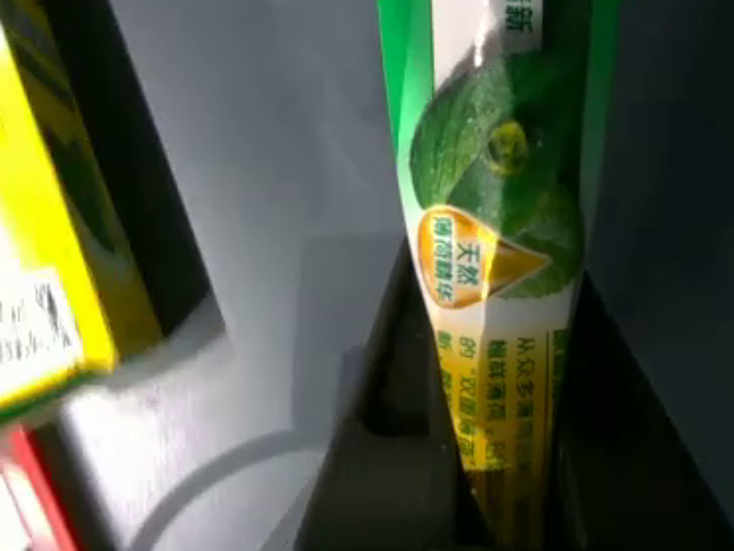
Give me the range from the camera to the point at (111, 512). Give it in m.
0.187 m

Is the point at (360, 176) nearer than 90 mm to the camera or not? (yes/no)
no

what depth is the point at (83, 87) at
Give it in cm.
18.5 cm

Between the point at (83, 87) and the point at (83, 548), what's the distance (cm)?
12.8 cm

